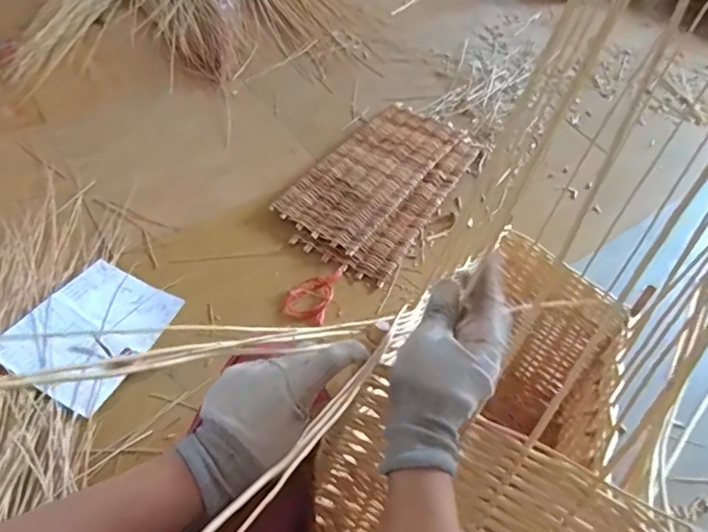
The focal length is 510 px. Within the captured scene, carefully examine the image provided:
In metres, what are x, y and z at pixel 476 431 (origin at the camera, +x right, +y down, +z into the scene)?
(0.102, 0.138, 0.428)

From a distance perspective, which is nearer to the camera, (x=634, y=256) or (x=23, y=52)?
(x=634, y=256)

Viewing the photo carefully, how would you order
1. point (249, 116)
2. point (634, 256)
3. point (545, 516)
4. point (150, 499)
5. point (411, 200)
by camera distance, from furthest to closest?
point (249, 116) > point (411, 200) > point (634, 256) > point (545, 516) > point (150, 499)

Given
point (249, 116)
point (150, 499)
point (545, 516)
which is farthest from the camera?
point (249, 116)

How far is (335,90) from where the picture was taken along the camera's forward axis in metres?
1.641

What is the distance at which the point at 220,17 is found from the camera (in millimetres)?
1821

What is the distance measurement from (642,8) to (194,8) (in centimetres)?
173.7

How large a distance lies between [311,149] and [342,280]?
1.537 ft

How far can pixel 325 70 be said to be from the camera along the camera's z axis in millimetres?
1708

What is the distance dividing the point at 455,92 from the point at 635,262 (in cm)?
97.4

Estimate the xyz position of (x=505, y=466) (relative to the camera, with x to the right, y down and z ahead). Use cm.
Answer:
(12.5, 16.5, 42.4)

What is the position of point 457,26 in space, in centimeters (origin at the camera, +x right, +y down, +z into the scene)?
(39.4, -91.4, 196.2)

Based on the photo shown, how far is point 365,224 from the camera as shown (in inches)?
49.67

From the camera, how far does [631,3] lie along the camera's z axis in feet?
6.733

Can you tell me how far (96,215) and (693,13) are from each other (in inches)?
82.43

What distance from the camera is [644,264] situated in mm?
894

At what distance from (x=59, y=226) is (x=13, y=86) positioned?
643mm

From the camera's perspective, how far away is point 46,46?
1661 mm

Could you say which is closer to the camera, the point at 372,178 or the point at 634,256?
the point at 634,256

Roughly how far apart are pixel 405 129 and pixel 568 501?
4.065 ft

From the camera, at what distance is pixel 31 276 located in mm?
1072

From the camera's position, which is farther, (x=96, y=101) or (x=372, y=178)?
(x=96, y=101)

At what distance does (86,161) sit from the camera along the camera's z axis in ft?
4.619
